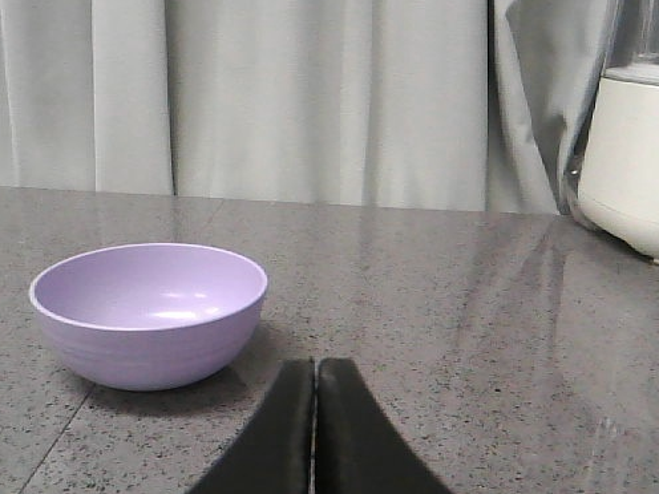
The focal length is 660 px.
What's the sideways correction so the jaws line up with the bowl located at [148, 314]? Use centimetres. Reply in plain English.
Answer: The lateral shift required before the jaws line up with the bowl located at [148, 314] is 10.9 cm left.
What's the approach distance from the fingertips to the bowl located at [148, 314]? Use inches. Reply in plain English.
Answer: Ignoring sideways offset, the bowl located at [148, 314] is ahead of the fingertips along the gripper's pointing direction by 11.5 in.
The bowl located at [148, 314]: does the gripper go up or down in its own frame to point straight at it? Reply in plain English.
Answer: In gripper coordinates, pointing straight at the bowl located at [148, 314] requires the gripper to move down.
